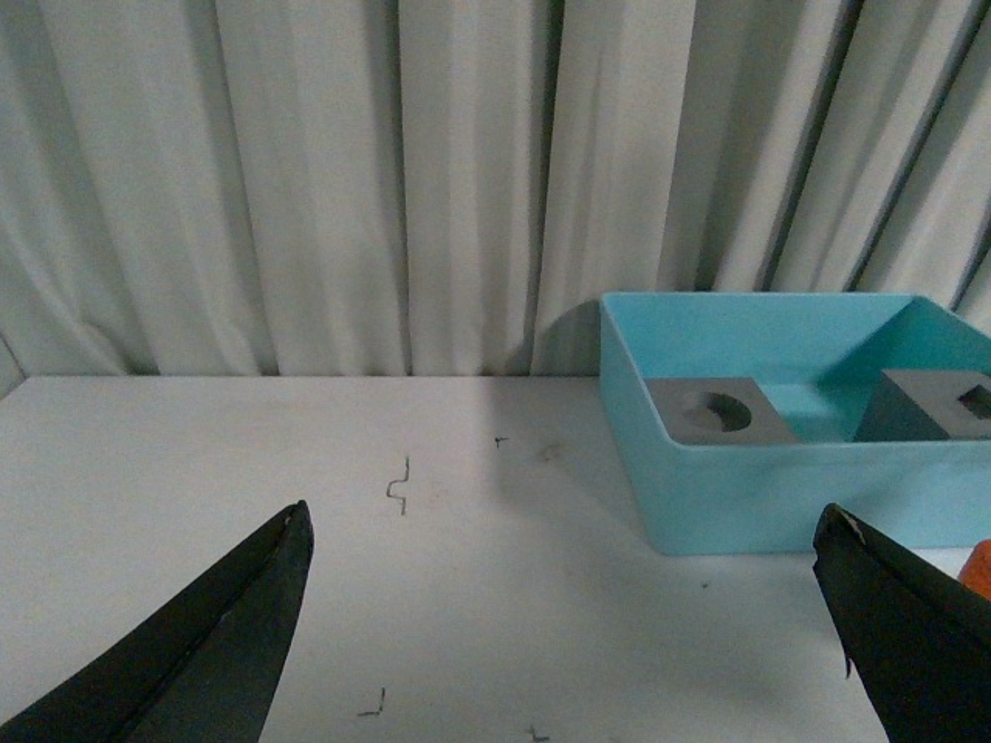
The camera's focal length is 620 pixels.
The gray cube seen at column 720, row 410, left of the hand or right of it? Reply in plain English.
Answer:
Easy: right.
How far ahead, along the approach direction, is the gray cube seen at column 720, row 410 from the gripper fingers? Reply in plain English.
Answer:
12.2 in from the fingertips.
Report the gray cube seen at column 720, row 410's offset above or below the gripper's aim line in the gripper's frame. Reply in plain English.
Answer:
The gripper should go 7.1 in down.
